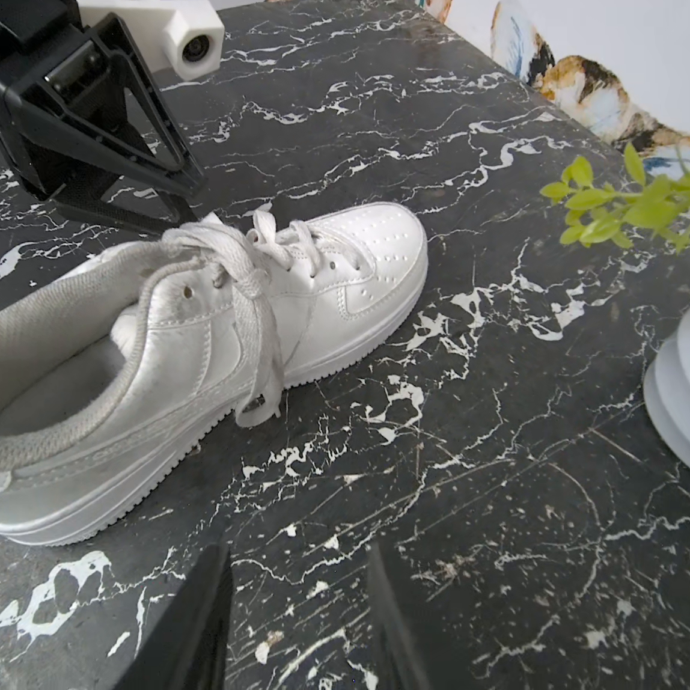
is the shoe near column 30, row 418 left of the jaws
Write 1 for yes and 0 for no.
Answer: 1
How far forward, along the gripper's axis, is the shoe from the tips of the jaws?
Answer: 0.085 m
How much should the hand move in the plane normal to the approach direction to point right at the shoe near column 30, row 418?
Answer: left 0.124 m, then down 0.026 m
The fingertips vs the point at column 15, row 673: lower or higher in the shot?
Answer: higher
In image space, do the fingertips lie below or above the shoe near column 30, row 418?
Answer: below
